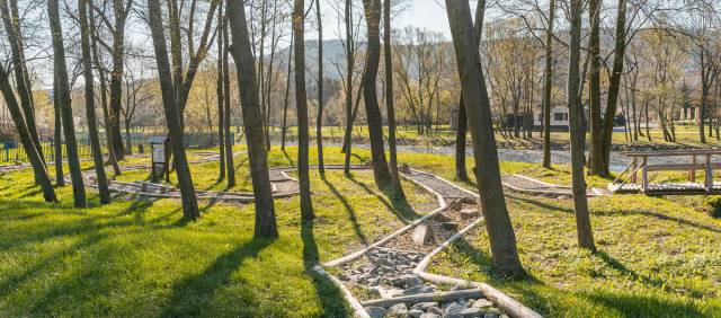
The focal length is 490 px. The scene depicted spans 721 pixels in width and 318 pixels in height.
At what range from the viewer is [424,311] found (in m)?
4.60

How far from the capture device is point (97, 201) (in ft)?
40.5

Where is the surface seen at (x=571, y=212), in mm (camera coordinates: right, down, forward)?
(4498, 1139, 10523)

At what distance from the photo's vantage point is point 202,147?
1449 inches

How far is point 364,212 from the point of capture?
10.9 metres

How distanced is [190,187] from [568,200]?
8.71 meters

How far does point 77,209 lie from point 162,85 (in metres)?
3.16

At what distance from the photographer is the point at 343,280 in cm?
593

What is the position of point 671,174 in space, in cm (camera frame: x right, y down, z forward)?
(1010, 49, 1603)

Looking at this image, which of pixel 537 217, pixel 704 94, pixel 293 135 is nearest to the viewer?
pixel 537 217

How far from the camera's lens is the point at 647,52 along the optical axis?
35.9 meters

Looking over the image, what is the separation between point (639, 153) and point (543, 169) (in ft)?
24.0

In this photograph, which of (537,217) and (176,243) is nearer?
(176,243)

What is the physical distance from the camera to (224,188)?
1436 cm

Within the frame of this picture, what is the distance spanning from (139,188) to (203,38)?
4.90 metres

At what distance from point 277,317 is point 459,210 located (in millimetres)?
7336

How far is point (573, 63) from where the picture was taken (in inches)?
277

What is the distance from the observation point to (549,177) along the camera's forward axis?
53.6 ft

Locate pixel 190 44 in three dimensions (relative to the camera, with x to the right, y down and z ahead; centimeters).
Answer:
(-480, -324, 1399)

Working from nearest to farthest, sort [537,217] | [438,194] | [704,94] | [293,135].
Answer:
[537,217] < [438,194] < [704,94] < [293,135]

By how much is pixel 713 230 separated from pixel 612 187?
11.1 feet

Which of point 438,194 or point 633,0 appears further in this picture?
point 438,194

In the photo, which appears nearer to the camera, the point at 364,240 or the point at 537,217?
the point at 364,240
